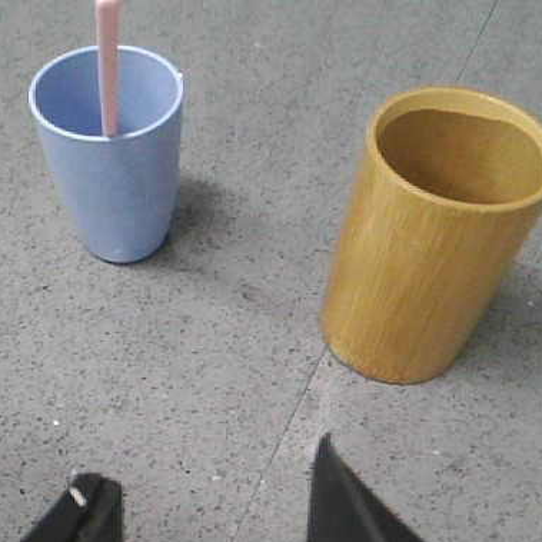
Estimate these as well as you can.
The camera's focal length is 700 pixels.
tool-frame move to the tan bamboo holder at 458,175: 12.4 cm to the right / 1.8 cm up / 25.8 cm forward.
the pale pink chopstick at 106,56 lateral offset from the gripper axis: 4.2 cm to the left.
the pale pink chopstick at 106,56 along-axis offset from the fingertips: 20.6 cm.
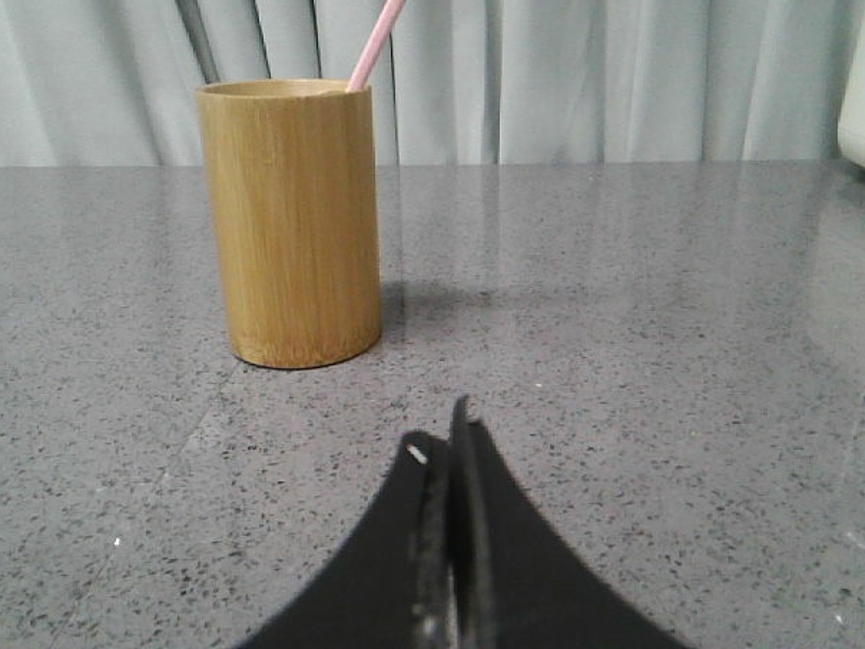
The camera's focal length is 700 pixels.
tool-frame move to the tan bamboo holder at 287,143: 6.8 cm to the left / 2.2 cm up / 21.0 cm forward.
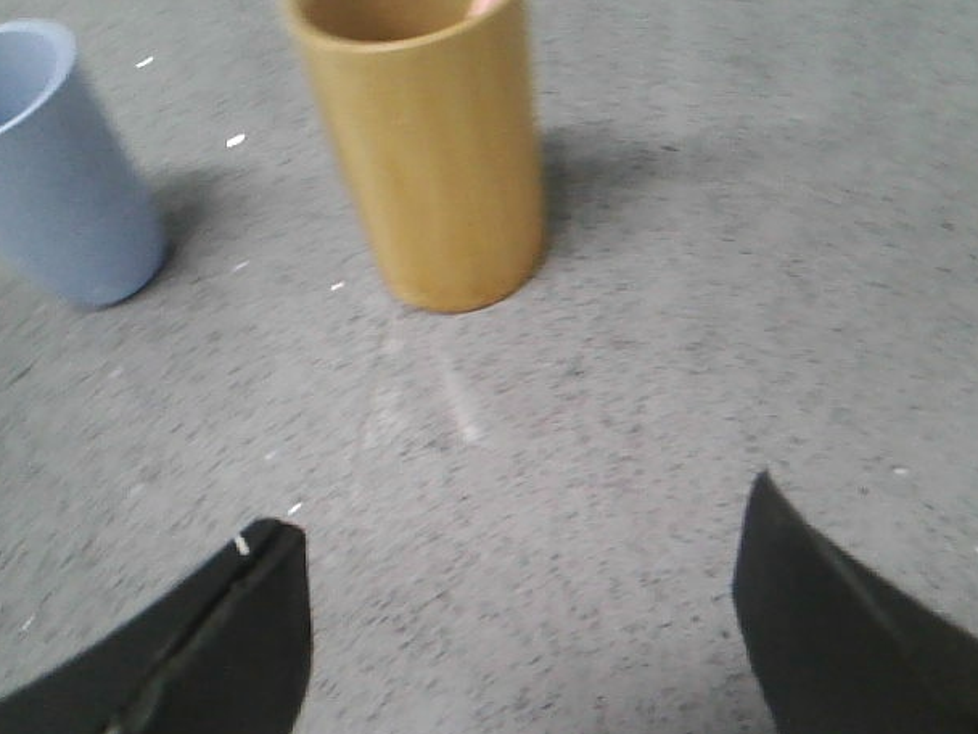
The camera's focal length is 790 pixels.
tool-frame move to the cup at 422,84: 2.9 cm to the left / 6.2 cm up / 16.7 cm forward.
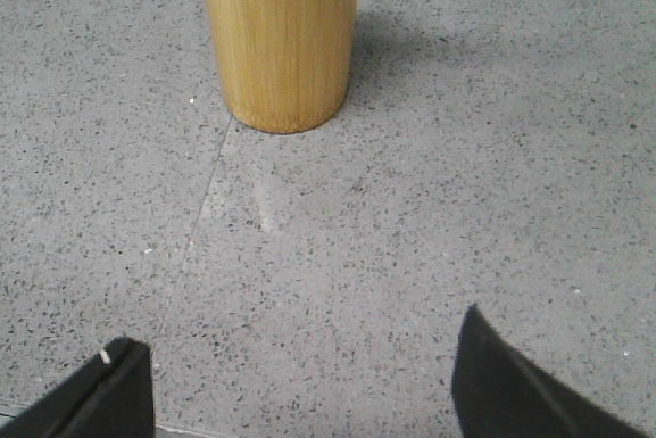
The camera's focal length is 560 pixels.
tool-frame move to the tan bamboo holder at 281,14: 0.8 cm to the left / 6.9 cm up / 18.4 cm forward.
